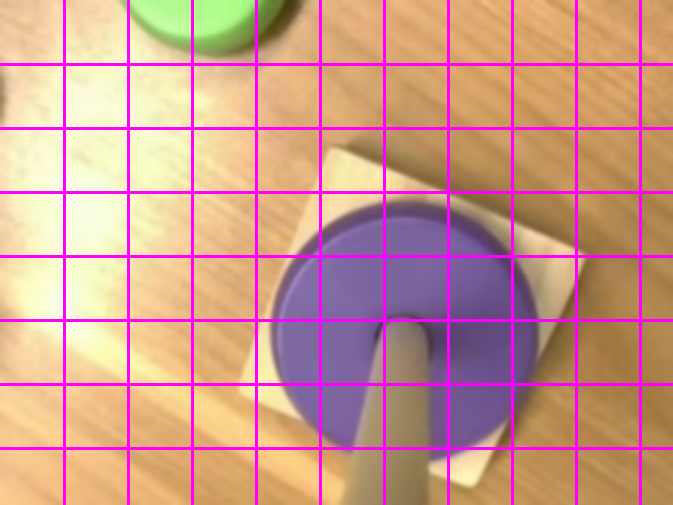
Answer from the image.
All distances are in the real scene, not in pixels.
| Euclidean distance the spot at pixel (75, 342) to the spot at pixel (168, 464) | 0.05 m |
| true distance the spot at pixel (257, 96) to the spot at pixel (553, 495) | 0.17 m |
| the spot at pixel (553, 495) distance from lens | 0.27 m |
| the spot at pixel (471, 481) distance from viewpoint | 0.25 m |
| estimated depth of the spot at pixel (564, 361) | 0.26 m |
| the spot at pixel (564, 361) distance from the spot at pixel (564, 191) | 0.06 m |
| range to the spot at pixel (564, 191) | 0.25 m |
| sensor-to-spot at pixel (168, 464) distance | 0.28 m |
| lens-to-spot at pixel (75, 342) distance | 0.28 m |
